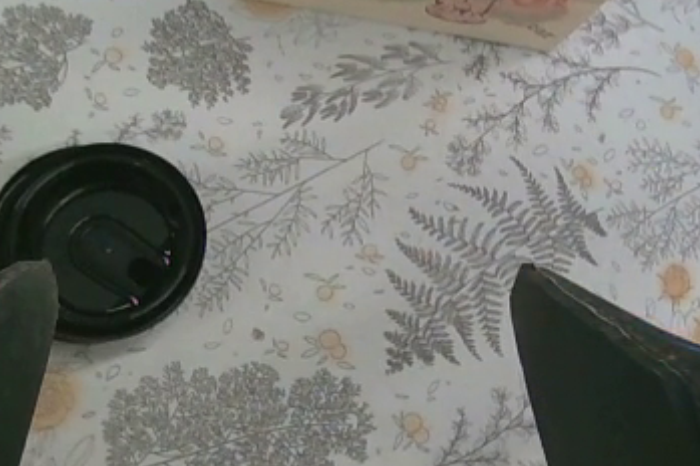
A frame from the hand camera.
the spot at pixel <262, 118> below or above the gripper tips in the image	above
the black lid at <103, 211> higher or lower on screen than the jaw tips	higher
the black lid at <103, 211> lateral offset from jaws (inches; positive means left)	3.4
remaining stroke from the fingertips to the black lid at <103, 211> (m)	0.142
